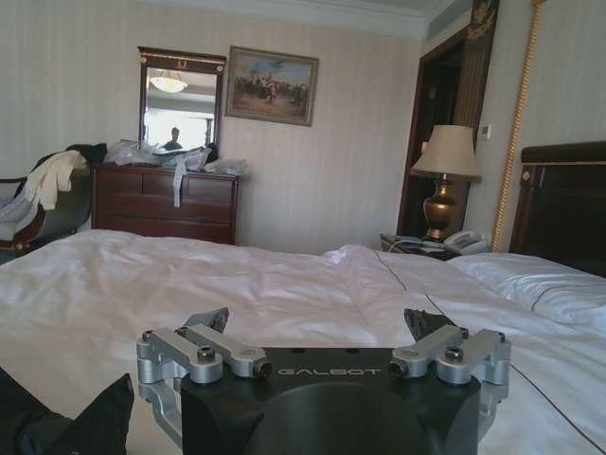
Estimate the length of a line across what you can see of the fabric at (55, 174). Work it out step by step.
Real size ≈ 48.3 cm
Endpoints: (32, 202), (76, 151)
Apparent size = sqrt((76 - 32)^2 + (202 - 151)^2) = 67 px
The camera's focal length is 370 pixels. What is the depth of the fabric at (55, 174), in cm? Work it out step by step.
Distance = focal length * real size / apparent size = 370 * 48.3 / 67 = 266.7 cm
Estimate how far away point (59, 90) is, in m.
3.28
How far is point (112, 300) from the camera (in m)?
0.89
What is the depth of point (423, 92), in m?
3.47
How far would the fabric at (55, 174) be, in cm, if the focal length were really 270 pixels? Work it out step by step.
Distance = focal length * real size / apparent size = 270 * 48.3 / 67 = 194.6 cm
